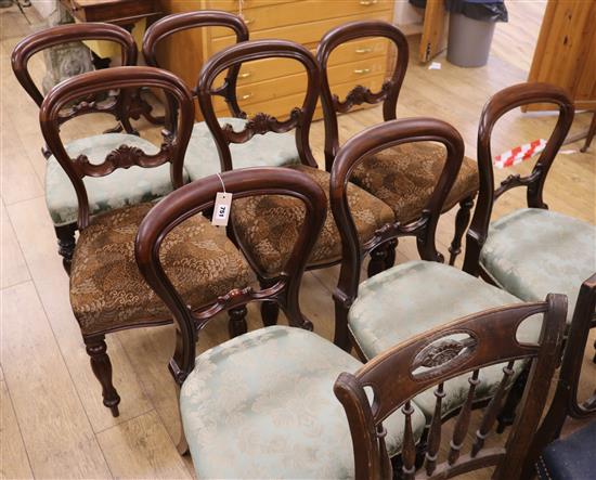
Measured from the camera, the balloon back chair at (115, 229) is 7.8 feet away.
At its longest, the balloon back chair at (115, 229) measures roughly 2.8 feet.
